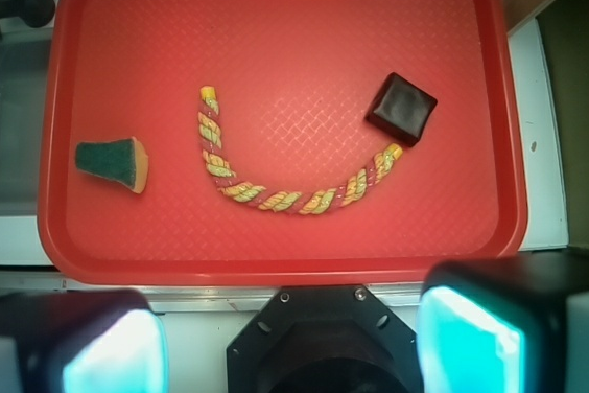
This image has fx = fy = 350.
estimated depth of the red tray (inches) ... 11
camera depth of the green sponge (inches) ... 11
approx. length of the green sponge (inches) ... 2
